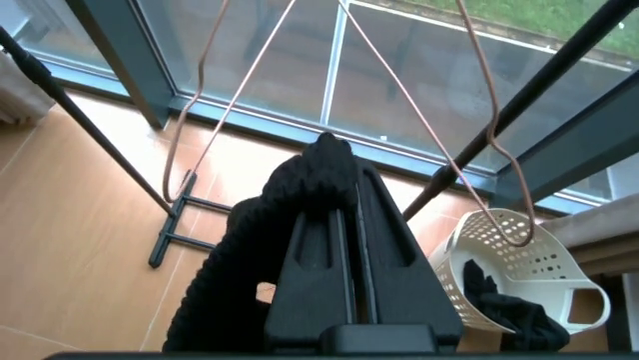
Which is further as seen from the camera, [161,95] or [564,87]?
[161,95]

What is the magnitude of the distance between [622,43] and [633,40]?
18 mm

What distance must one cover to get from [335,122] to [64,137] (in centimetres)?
117.3

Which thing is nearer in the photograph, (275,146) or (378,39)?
(378,39)

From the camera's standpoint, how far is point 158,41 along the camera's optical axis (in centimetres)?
120.6

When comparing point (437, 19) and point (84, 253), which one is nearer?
point (437, 19)

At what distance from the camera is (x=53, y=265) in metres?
1.17

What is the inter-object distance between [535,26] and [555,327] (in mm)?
819

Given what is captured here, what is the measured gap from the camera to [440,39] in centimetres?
87.6

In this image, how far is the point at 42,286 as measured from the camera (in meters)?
1.14

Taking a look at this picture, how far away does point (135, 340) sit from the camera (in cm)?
109.4

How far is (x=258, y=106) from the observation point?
4.715 feet

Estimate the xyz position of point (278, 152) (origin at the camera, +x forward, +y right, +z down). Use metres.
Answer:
(1.427, -0.171, -0.132)

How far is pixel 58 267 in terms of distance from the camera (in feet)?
3.82

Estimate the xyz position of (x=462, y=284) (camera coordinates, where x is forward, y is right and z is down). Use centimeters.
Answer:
(125.5, 57.4, 40.1)

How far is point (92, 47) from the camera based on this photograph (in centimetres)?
131.7

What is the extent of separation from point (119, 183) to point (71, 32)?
626 millimetres

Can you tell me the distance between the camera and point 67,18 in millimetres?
1189

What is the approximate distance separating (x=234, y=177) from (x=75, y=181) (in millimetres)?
638

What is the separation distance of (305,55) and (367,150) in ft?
1.73

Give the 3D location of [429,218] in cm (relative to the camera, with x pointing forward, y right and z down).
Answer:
(137.9, 48.6, 15.5)
